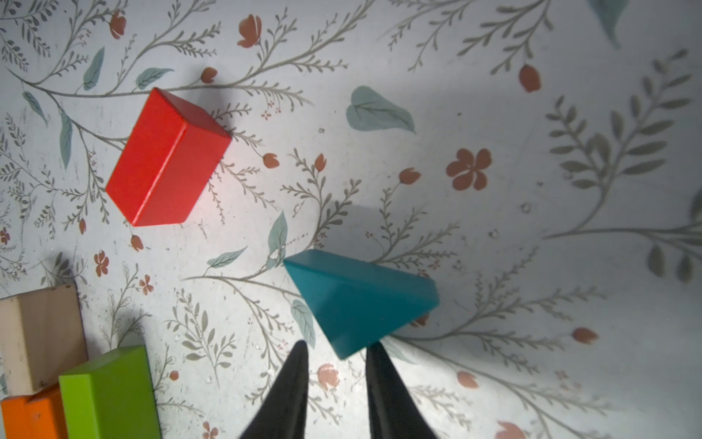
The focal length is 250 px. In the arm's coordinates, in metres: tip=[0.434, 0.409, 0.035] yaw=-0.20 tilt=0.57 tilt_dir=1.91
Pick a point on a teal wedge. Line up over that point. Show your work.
Teal wedge: pixel (360, 303)
Where the gripper would land: (341, 355)
Error right in the image ≈ 0.010 m
Error up in the image ≈ 0.021 m
Image right, in the arm's axes = (cos(yaw), sin(yaw)) = (cos(-0.20), sin(-0.20)) = (0.980, -0.199)
Image up, in the arm's axes = (-sin(yaw), cos(yaw)) = (0.199, 0.980)
Move = error right × image right + error up × image up = 0.010 × (0.980, -0.199) + 0.021 × (0.199, 0.980) = (0.014, 0.019) m
Goal = tip + move = (0.434, 0.409) + (0.014, 0.019) = (0.448, 0.428) m
Distance to move = √(0.014² + 0.019²) = 0.024 m
Lined up already (within 0.02 m)? 0.024 ≥ 0.02, so no
